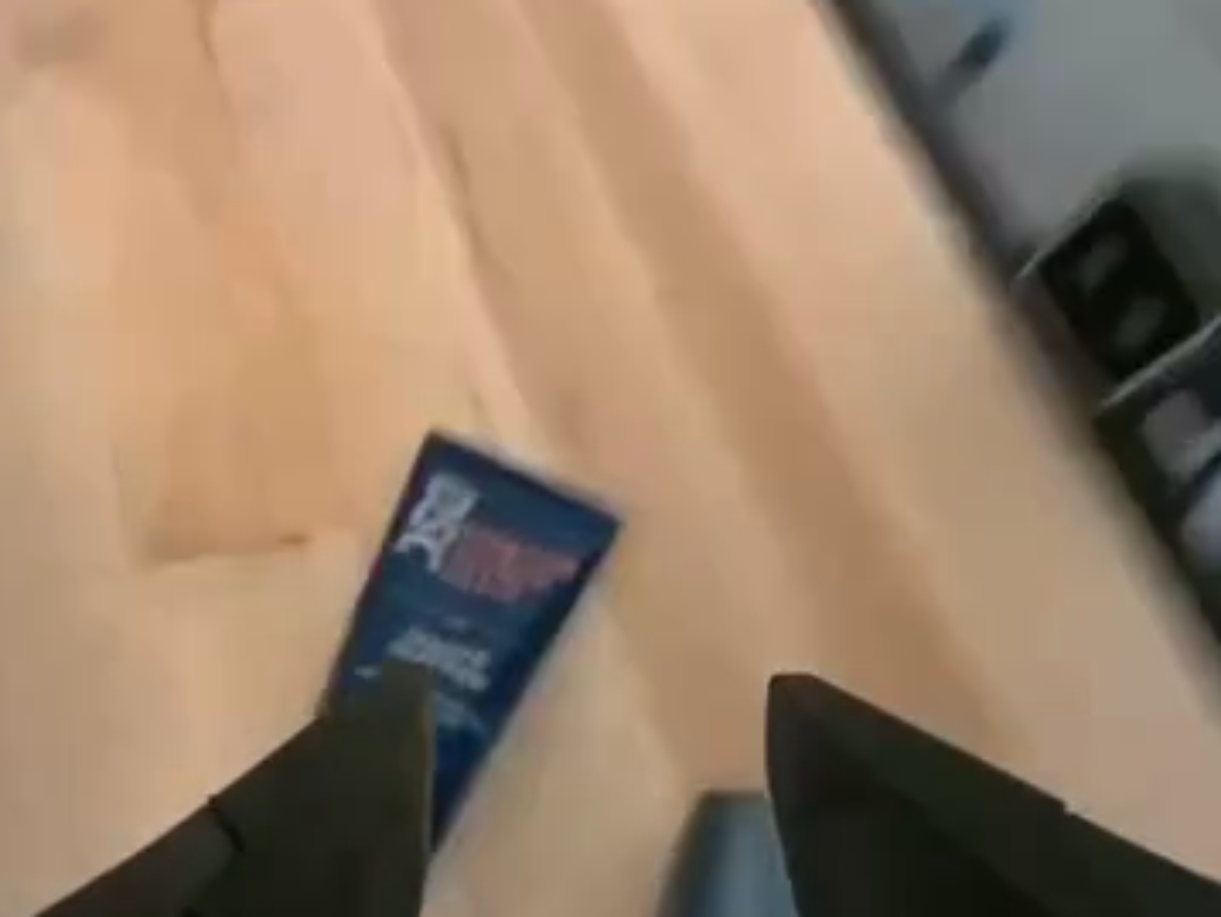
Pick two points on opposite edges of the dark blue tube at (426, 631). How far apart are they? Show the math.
Physical size ≈ 3.8 cm
Opposite edges: (361, 598), (531, 684)
Apparent size = √((531 − 361)² + (684 − 598)²) = 191 px
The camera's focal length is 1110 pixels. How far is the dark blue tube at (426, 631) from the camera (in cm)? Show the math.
Distance = focal length × physical size / apparent size = 1110 × 3.8 / 191 = 22.1 cm
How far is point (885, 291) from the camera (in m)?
0.31
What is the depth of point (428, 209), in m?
0.28
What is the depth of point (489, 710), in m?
0.21
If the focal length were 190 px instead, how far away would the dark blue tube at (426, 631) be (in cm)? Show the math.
Distance = focal length × physical size / apparent size = 190 × 3.8 / 191 = 3.8 cm
